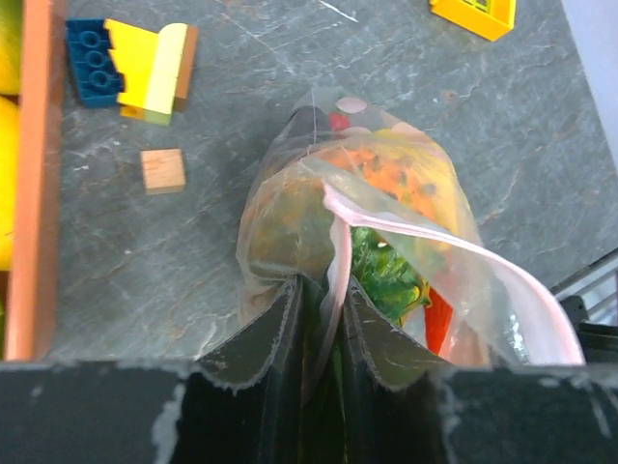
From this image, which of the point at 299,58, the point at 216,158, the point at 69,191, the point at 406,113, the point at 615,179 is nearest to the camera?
the point at 69,191

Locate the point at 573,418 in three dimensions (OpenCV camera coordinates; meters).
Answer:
(0.020, 0.014, 0.030)

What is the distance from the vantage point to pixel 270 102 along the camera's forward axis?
400mm

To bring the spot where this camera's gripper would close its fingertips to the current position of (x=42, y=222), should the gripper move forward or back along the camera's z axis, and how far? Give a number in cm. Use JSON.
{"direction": "forward", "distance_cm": 5.1}

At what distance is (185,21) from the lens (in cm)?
37.9

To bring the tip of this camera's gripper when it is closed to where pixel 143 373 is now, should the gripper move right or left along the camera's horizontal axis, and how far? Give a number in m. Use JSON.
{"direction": "left", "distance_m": 0.018}

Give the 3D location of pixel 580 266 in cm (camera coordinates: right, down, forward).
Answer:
(35.8, 4.5, 53.1)

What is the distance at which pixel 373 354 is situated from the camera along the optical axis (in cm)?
8.0

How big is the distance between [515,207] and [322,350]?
45.6 centimetres

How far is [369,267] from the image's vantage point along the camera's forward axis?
16.2cm

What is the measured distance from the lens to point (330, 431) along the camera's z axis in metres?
0.116

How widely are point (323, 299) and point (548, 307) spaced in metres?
0.069

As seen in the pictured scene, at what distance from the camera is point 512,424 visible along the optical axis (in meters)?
0.030

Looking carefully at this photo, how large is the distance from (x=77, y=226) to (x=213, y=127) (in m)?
0.139

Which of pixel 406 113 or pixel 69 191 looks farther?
pixel 406 113

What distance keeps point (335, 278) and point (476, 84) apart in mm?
461

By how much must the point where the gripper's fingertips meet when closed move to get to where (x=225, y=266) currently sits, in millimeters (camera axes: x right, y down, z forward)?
(-78, 11, 221)

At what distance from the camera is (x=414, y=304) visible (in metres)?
0.164

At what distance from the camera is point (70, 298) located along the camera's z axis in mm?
327

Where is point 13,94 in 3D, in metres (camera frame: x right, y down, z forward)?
(-0.197, -0.092, 0.285)

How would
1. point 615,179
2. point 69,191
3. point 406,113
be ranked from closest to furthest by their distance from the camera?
point 69,191
point 406,113
point 615,179

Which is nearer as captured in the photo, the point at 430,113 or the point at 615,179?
the point at 430,113

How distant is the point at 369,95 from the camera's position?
1.445 ft

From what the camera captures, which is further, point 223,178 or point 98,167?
point 223,178

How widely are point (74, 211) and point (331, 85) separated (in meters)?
0.262

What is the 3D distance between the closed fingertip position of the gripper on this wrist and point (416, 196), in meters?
0.062

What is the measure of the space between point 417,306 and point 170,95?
0.876 ft
